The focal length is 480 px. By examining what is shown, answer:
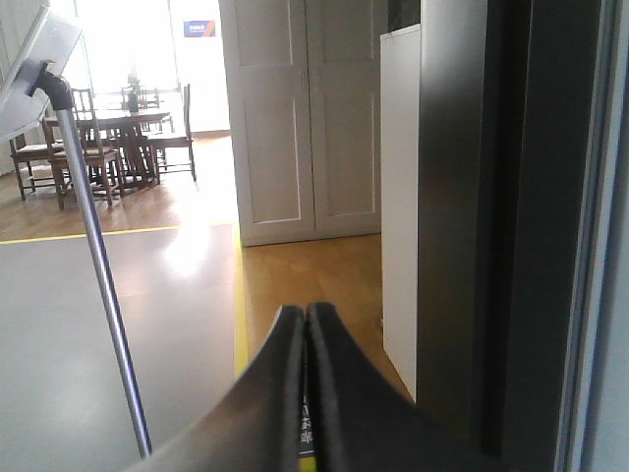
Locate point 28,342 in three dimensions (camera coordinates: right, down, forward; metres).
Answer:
(-1.092, 0.517, 1.962)

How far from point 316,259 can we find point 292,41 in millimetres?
1011

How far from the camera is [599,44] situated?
11.44 inches

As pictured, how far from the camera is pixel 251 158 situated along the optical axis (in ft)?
7.852

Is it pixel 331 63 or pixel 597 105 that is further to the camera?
pixel 331 63

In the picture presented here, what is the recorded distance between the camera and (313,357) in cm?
9.1

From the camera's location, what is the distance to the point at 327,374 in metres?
0.082

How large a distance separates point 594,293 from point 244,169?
213.7 cm

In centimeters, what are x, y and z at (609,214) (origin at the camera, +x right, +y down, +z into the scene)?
(19.7, 0.1, 31.7)

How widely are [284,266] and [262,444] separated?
2188 millimetres

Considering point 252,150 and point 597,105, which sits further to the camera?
point 252,150

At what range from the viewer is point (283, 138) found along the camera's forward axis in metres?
2.383

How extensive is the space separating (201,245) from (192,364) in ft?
3.564

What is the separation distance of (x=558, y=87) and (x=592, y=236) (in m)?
0.106

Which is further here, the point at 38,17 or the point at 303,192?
the point at 303,192

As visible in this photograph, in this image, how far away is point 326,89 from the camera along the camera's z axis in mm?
2338

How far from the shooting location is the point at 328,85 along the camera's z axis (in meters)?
2.330

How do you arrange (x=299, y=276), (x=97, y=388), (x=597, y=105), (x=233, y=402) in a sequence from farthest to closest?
(x=299, y=276) > (x=97, y=388) > (x=597, y=105) > (x=233, y=402)

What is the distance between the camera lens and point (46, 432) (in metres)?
1.435

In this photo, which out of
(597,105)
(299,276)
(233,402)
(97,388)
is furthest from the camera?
(299,276)

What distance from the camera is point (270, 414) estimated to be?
0.070 metres

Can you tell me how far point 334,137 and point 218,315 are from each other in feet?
3.476

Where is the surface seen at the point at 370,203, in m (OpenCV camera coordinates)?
(0.349, -0.053, 2.554)
